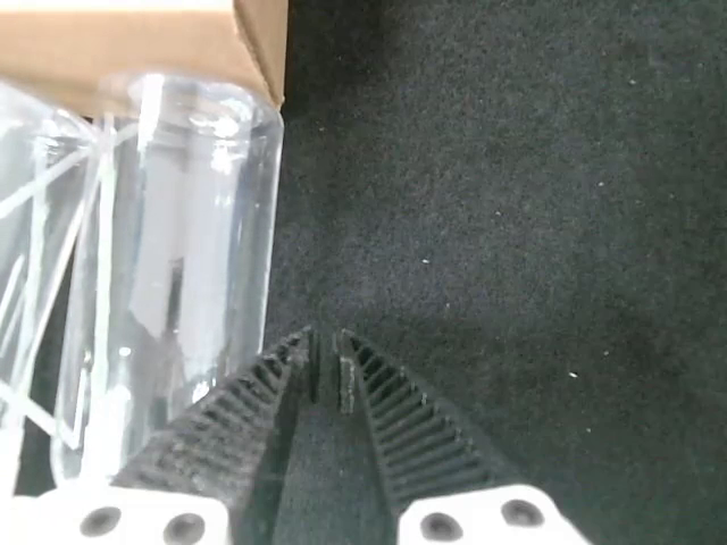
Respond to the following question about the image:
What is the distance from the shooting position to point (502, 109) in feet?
0.452

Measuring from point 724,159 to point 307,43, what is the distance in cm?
11.4

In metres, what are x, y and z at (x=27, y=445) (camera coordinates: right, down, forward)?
(-0.089, 0.049, 0.140)

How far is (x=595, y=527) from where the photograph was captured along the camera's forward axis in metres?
0.133

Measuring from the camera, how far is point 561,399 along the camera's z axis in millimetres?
135

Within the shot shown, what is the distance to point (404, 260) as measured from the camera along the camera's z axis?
13.7 centimetres

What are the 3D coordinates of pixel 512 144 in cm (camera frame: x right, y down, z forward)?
(4.1, -3.2, 13.7)

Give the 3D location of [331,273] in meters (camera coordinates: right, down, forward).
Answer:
(-0.007, 0.002, 0.139)

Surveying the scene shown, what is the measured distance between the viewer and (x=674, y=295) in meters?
0.134

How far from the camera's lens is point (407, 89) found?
0.139 metres

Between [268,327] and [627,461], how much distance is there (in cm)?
9.9

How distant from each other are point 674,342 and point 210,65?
0.131m

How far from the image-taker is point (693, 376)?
0.436ft

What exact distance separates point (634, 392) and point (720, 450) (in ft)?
0.087

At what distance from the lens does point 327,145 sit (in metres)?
0.139

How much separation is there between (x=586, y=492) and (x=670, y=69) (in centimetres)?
11.3

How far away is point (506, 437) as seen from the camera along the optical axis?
13.4 centimetres
